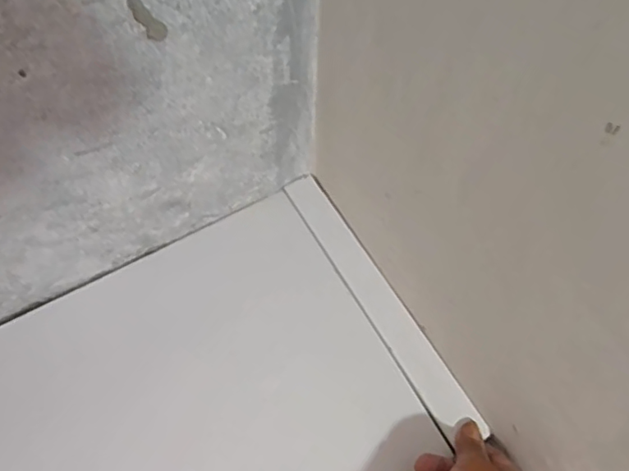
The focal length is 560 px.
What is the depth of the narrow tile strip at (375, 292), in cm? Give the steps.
Edge pixels: (303, 178), (485, 438)
Actual size ≈ 29.8 cm
Size in pixels = √((485 - 303)² + (438 - 178)²) = 317 px
Distance from the camera = focal length × actual size / size in pixels = 560 × 29.8 / 317 = 52.6 cm
